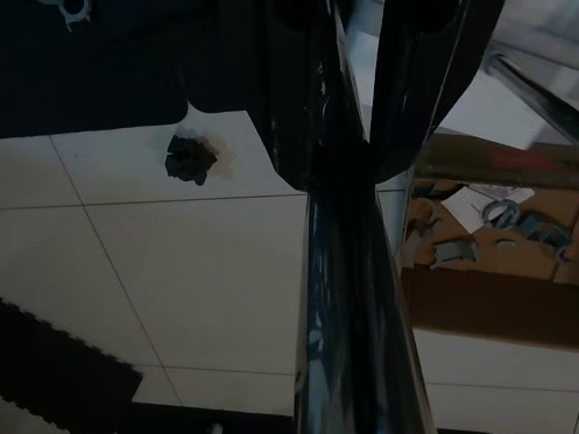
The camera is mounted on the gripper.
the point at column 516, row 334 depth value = 67.9 cm
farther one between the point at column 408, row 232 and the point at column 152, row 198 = The point at column 152, row 198
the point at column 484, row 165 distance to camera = 58.8 cm
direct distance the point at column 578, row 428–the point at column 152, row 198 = 101.7 cm
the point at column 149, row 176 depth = 84.5 cm
